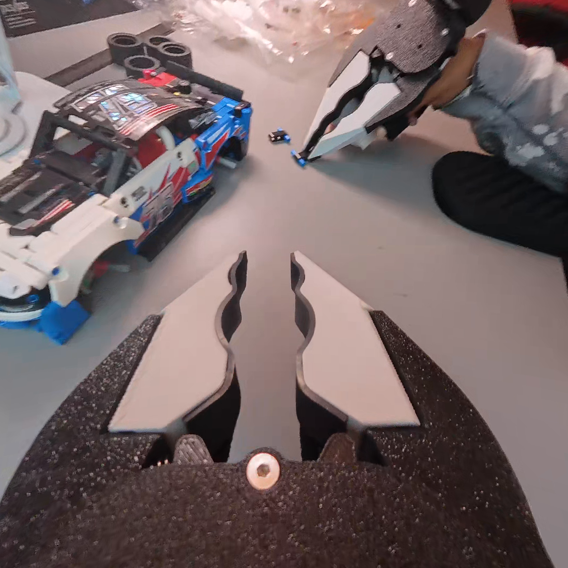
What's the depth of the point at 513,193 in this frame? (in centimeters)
32
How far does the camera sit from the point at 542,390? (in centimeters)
22
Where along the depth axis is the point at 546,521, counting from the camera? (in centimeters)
17
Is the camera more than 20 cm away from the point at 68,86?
Yes.
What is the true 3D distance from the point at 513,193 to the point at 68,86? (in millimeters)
519
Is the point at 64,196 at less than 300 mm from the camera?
Yes.
